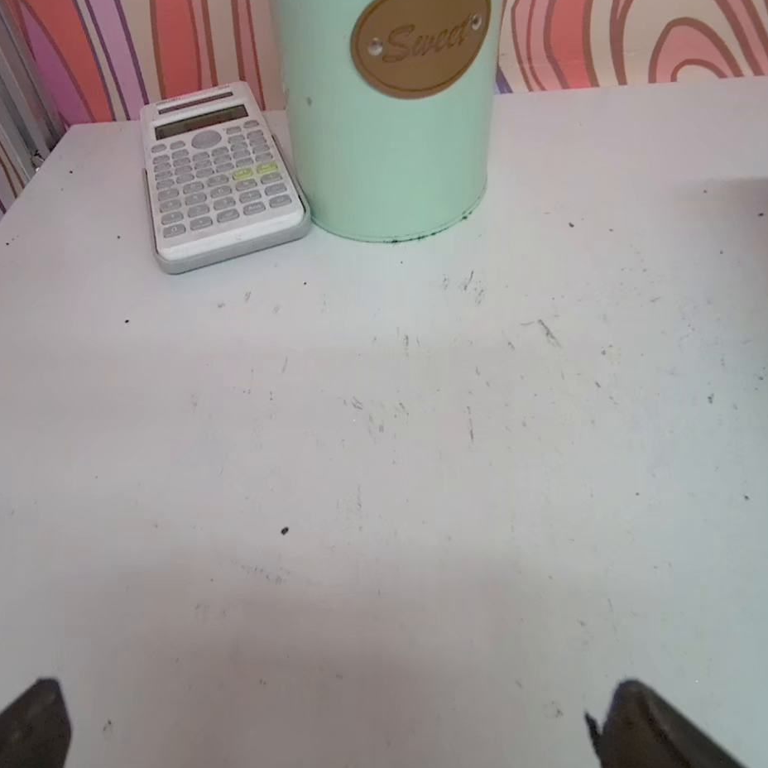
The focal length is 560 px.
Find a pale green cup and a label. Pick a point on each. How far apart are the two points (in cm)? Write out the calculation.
Pale green cup: at (387, 152), depth ≈ 24.7 cm
Label: at (420, 28), depth ≈ 21.3 cm
Difference in the image plane ≈ 3.1 cm
Depth difference = 24.7 − 21.3 = 3.4 cm
Distance = √(difference in the image plane² + depth difference²) = √(3.1² + 3.4²) = 4.6 cm
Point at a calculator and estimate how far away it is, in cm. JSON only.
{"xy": [227, 204], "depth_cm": 29.2}
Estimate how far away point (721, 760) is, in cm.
7.2
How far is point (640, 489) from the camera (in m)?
0.186
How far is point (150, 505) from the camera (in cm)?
20.5
